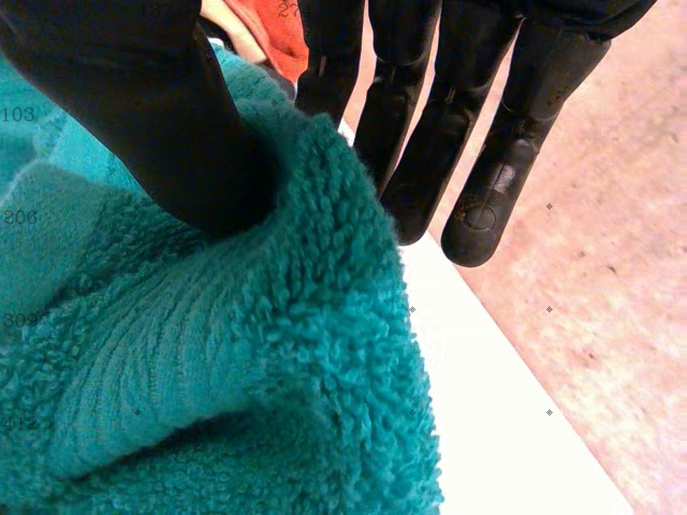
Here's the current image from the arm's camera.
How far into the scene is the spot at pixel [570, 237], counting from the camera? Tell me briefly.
575 millimetres.
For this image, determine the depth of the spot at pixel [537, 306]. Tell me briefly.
597 millimetres, roughly.
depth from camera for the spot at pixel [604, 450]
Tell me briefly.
Its depth is about 543 millimetres.
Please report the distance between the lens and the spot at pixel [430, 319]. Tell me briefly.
Maybe 461 millimetres.
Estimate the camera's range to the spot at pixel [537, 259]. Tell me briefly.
Maybe 599 millimetres.
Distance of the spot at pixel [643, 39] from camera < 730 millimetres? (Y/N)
Y.
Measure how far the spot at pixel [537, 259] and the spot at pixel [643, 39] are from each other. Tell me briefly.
I get 308 millimetres.
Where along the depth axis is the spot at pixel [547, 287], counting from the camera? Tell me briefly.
Its depth is about 589 millimetres.
